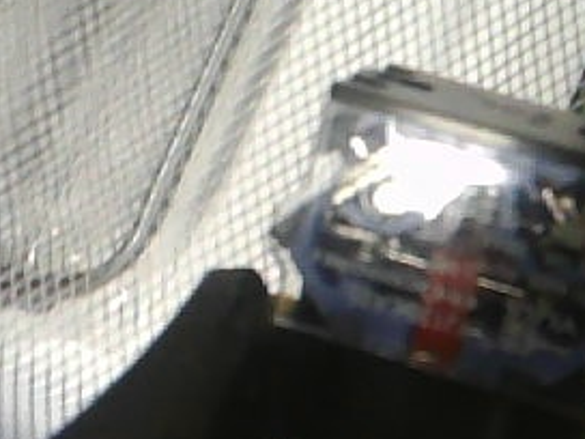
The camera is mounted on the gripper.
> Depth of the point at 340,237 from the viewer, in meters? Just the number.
0.112
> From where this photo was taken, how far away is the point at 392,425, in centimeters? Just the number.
11.0
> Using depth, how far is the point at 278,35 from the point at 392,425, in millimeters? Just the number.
220
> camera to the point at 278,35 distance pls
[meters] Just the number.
0.317
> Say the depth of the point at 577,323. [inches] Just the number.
4.2
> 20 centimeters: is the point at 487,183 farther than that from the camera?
No.
